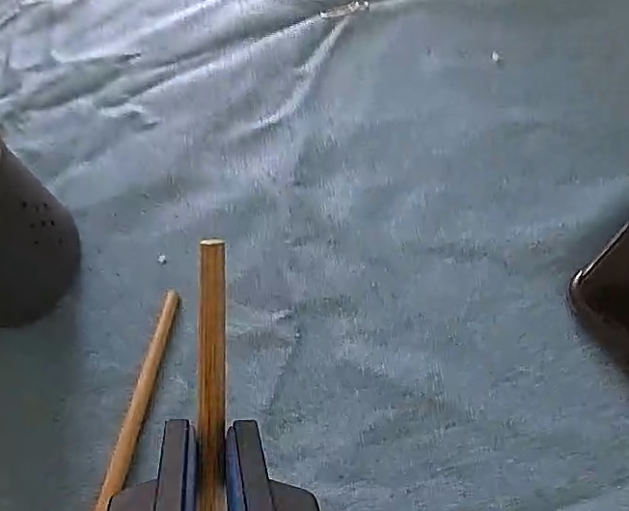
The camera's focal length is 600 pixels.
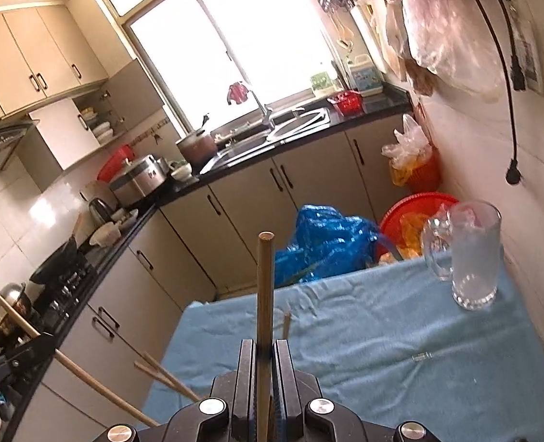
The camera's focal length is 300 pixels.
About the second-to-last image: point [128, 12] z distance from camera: 36.6 centimeters.
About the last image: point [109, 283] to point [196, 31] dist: 164.3 centimeters.
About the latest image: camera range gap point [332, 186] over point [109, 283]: 29.0 centimeters.
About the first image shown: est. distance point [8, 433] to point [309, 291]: 15.6 centimeters.
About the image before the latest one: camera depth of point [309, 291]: 25.4 centimeters.
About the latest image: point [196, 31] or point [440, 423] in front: Point [440, 423].
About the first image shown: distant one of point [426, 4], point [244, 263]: Point [426, 4].
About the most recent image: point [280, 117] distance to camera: 173.7 centimeters.
